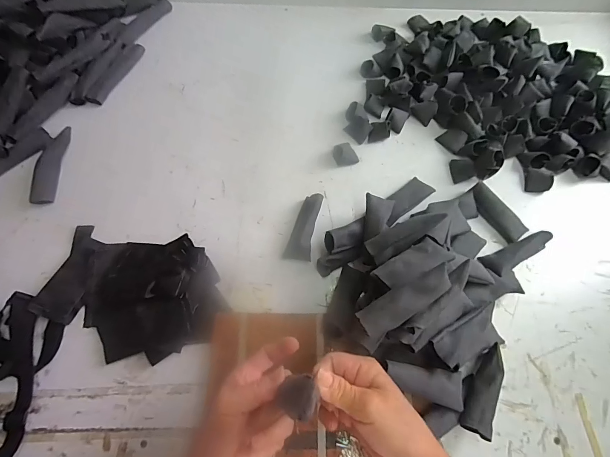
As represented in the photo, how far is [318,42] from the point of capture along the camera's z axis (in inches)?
26.41

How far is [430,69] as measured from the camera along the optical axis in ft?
2.038

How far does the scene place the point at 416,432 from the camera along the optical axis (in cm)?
25.7

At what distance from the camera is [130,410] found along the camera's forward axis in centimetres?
39.3

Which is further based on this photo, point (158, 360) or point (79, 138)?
point (79, 138)

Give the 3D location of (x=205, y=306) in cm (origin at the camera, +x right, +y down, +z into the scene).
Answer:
(-13.4, 10.5, 43.7)

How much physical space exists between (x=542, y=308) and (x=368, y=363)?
336 millimetres

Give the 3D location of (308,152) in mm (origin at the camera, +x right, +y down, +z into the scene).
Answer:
(6, -132, 564)

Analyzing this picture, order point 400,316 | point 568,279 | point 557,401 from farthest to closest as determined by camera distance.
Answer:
point 568,279 > point 557,401 > point 400,316

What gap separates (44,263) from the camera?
465 millimetres

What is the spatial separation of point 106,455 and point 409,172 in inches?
22.43

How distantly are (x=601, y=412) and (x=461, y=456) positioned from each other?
196mm

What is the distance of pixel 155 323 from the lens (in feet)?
1.383

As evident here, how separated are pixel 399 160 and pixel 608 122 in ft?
1.207

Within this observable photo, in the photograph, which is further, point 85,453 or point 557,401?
point 557,401

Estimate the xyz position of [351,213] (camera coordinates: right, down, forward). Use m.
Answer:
(0.075, -0.023, 0.518)

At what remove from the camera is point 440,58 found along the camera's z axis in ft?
2.082

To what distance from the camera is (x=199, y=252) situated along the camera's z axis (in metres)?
0.470

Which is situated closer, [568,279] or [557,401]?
[557,401]

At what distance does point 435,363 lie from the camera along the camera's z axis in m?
0.403

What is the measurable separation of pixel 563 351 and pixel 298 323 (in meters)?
0.364

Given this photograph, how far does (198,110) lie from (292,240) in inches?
12.32

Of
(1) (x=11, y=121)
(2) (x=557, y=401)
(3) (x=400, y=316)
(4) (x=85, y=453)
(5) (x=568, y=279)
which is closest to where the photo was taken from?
(3) (x=400, y=316)
